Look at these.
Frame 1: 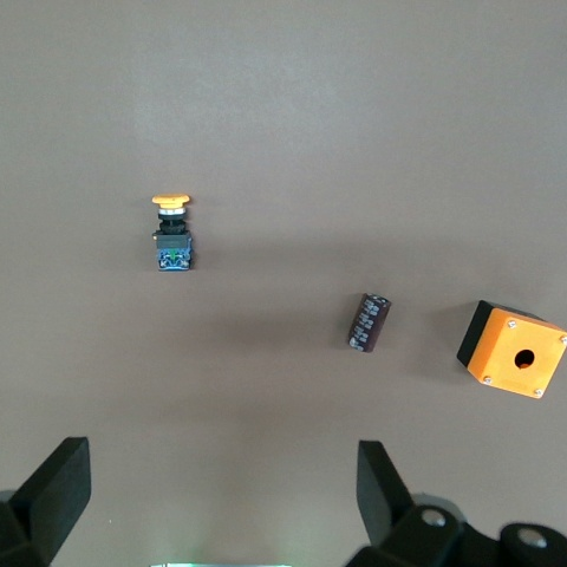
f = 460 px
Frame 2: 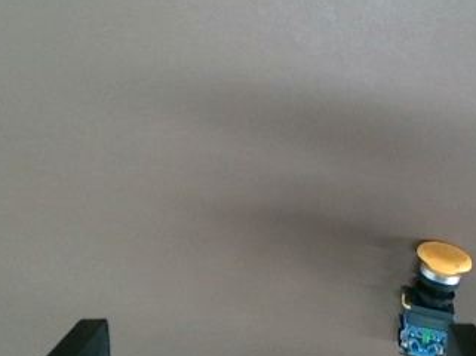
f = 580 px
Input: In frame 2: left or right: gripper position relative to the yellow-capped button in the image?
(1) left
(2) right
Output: (1)
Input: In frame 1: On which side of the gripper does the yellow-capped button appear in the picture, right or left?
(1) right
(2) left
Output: (2)
